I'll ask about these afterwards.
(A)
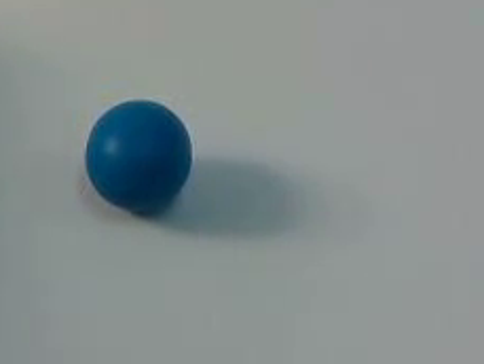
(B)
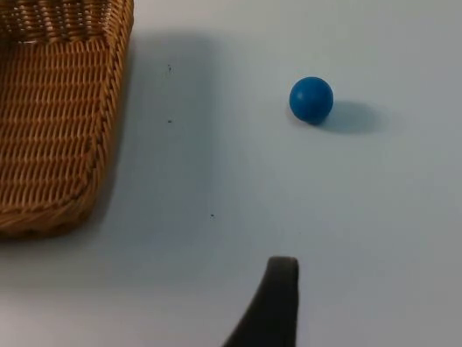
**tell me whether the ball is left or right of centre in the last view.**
Right.

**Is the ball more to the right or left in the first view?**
Left.

